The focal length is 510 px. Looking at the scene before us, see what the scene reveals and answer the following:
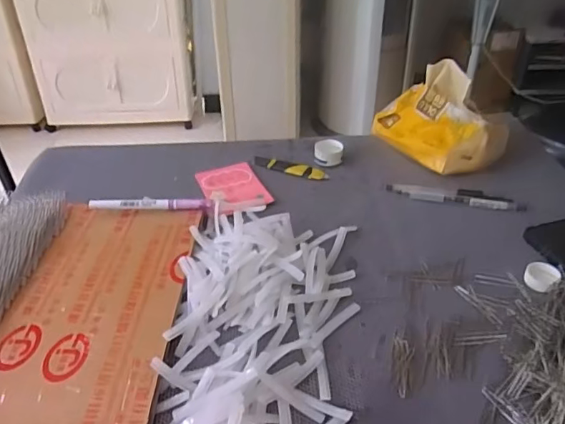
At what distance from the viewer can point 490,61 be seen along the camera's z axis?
2.33 metres

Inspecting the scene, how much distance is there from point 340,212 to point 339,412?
25.8cm

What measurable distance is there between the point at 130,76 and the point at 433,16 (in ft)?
4.99

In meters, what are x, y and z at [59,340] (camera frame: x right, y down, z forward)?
(-0.185, 0.106, 0.424)

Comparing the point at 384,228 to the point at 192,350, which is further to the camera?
the point at 384,228

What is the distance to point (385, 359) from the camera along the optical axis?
41.5 cm

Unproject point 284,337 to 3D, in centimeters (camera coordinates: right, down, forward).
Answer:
(0.2, 10.7, 43.4)

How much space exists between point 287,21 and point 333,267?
150.4 cm

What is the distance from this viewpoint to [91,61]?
7.389ft

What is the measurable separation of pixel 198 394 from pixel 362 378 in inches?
5.00

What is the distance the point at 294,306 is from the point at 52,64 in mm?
2222

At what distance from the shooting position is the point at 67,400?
0.38m

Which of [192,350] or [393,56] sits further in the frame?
[393,56]

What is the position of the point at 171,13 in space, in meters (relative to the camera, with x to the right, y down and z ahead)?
(-0.475, -0.844, 2.184)

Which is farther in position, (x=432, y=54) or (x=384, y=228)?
(x=432, y=54)

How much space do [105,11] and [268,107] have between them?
828 millimetres

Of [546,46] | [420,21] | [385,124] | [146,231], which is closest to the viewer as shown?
[146,231]

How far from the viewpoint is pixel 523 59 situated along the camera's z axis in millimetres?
2287

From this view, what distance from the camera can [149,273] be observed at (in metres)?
0.48

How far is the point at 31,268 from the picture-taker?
1.633 ft

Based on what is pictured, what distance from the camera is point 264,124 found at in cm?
198.6

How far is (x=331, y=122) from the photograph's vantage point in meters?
2.31

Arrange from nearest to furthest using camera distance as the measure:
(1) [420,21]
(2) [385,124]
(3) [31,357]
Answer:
(3) [31,357] < (2) [385,124] < (1) [420,21]
